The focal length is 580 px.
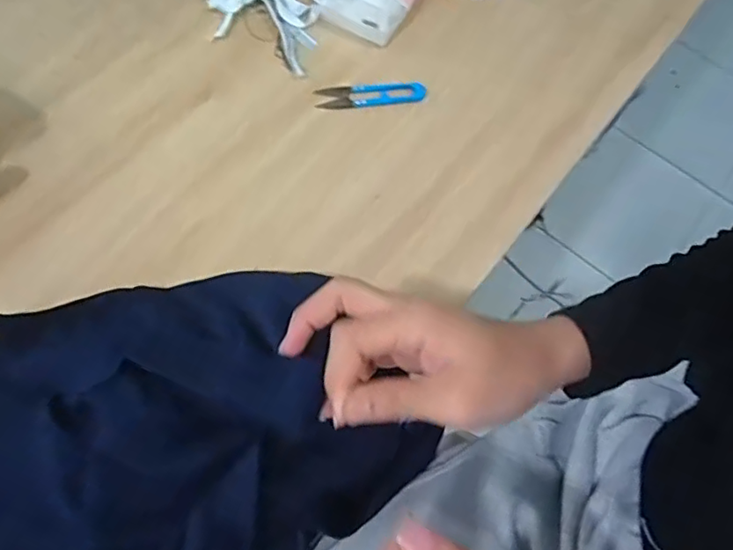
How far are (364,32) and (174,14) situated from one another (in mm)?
227

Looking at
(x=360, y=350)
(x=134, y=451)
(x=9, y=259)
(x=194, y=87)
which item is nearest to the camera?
(x=360, y=350)

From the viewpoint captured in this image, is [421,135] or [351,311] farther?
[421,135]

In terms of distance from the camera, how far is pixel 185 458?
0.444 meters

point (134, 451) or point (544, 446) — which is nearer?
point (134, 451)

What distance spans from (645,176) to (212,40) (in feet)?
4.645

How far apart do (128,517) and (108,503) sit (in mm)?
18

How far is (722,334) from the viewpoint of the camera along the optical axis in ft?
1.223

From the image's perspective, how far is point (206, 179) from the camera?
1.915 feet

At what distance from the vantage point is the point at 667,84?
1.651 m

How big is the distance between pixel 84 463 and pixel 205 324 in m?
0.133

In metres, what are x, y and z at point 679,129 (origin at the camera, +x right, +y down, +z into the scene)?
(0.886, -0.415, 1.644)

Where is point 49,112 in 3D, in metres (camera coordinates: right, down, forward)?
(-0.339, -0.175, 0.591)

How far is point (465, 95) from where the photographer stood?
66.8 centimetres

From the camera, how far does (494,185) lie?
63.3 cm

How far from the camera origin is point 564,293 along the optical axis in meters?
1.456

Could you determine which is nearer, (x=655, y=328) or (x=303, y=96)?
(x=655, y=328)

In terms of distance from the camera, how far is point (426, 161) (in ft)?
2.065

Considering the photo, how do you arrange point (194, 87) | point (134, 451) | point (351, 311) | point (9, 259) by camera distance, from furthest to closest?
point (194, 87)
point (9, 259)
point (134, 451)
point (351, 311)

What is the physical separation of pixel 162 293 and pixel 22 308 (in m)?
0.147

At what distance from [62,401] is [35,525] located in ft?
0.287

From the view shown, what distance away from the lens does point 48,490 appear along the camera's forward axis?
0.429 meters

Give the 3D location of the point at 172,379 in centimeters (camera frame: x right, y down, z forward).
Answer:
(-13.4, 7.1, 39.6)
